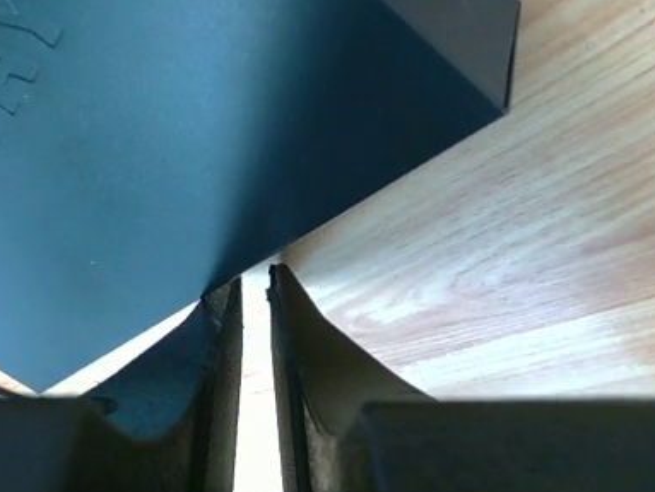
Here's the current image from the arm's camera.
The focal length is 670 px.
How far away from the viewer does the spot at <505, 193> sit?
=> 12 centimeters
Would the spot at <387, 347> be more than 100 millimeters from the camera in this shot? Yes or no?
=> yes
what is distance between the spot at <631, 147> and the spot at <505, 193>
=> 2 centimeters
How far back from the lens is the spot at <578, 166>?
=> 11 centimeters
